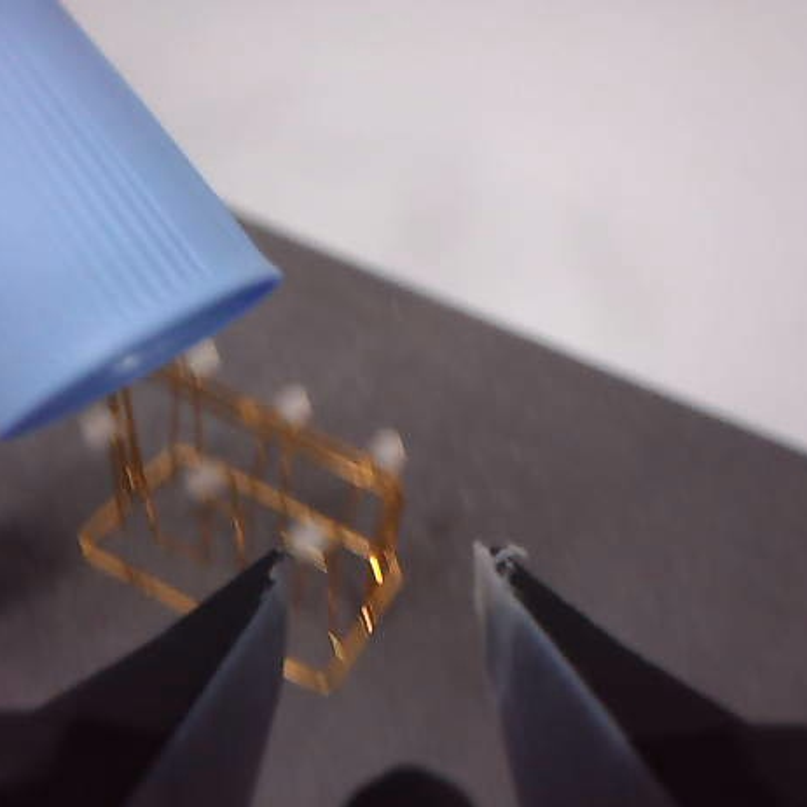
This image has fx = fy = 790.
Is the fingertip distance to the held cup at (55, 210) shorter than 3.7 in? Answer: No
